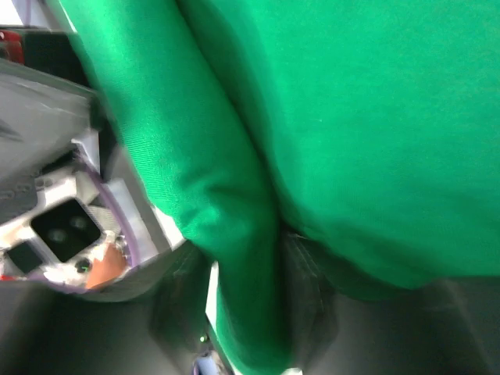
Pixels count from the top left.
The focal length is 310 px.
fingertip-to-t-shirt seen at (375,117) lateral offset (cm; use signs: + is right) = 3.5
